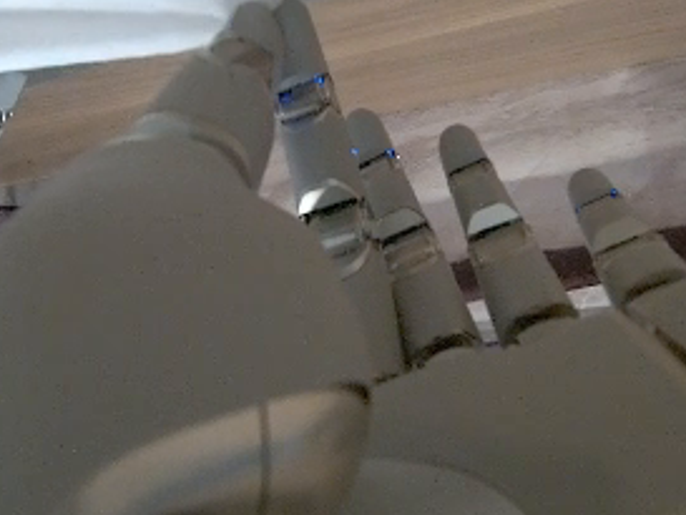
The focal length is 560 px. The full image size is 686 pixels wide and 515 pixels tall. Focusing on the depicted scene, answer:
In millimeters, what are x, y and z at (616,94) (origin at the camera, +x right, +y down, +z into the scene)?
(227, -125, 451)

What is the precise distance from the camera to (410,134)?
1.717 ft

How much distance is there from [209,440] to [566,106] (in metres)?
0.486

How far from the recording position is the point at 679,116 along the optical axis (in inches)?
16.95

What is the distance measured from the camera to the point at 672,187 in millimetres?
429

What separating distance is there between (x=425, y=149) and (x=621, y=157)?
16.5 centimetres

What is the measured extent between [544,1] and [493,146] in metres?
0.188

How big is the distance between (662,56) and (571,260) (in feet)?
0.537

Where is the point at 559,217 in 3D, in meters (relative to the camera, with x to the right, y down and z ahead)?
(0.182, -0.032, 0.465)

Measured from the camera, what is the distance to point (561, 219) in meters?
0.464

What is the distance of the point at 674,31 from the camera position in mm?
375

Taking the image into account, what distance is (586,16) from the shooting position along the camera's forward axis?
0.334 metres

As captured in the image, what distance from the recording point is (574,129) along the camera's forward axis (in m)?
0.463

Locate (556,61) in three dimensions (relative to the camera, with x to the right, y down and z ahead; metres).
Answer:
(0.165, -0.139, 0.419)

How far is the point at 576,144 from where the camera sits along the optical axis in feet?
1.515

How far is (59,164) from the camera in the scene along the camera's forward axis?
0.624 metres
